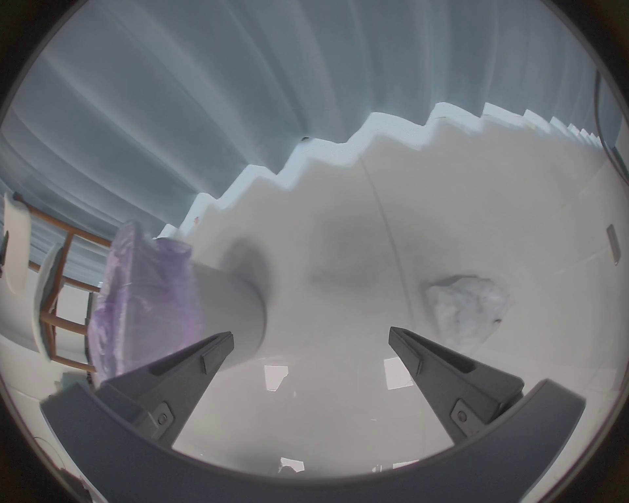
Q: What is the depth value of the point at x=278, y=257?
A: 34.3 centimetres
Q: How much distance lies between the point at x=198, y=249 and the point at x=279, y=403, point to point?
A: 45.4 centimetres
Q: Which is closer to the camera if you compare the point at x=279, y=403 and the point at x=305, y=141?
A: The point at x=279, y=403
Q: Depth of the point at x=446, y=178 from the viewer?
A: 25.9 centimetres
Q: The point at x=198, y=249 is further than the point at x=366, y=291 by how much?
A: 19.3 centimetres
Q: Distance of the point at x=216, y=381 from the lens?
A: 29.8 centimetres
